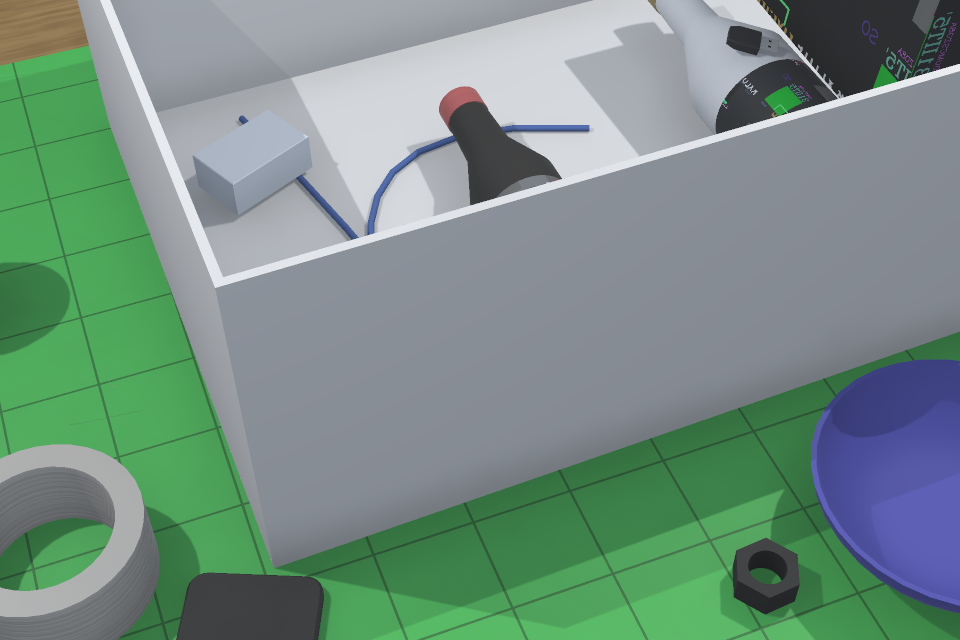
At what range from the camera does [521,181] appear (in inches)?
34.94

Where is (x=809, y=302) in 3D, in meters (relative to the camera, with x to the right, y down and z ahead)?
(0.183, -0.010, 0.798)

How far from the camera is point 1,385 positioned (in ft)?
2.829

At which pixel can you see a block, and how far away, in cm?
[252,161], 94.2 cm

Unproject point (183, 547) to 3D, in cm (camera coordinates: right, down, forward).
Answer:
(-16.2, 12.4, 78.5)

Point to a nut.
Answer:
[771,561]

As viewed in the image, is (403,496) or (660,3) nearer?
(403,496)

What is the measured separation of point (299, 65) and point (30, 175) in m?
0.206

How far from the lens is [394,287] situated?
0.656 meters

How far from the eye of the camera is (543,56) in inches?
42.00

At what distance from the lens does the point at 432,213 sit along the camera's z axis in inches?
37.60

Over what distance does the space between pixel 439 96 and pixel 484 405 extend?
14.05 inches

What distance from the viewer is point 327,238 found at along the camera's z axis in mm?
940

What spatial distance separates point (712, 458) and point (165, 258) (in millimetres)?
347

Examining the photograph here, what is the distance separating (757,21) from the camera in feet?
3.588

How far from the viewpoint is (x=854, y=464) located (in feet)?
2.636

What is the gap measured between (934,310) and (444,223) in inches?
14.22

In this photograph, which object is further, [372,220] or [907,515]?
[372,220]

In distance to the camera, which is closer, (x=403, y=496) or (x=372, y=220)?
(x=403, y=496)
